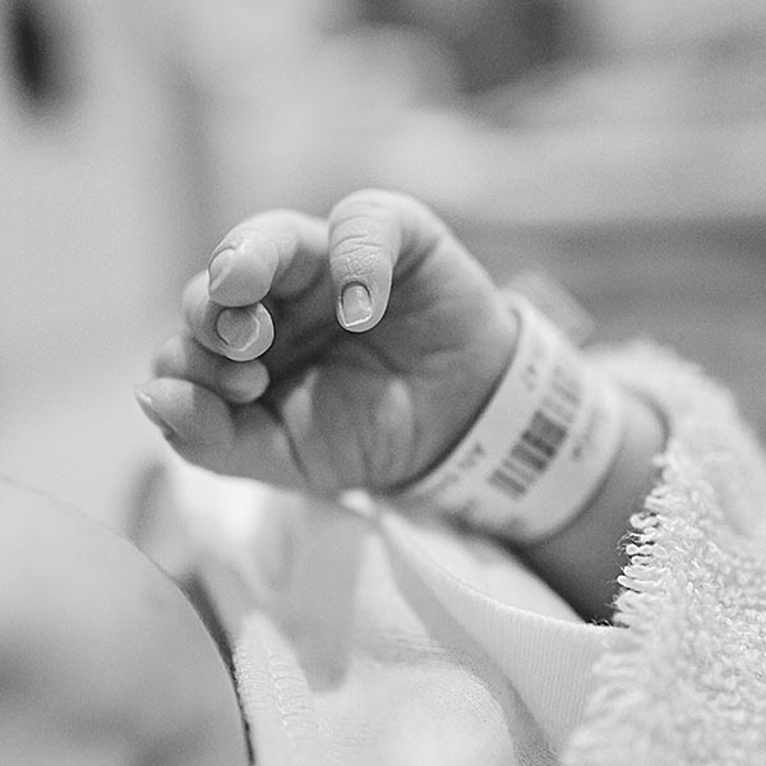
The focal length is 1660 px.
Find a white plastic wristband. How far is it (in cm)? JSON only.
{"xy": [529, 443], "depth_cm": 24.4}
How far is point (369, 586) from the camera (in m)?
0.23
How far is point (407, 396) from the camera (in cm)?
24.1
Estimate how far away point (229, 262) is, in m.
0.21
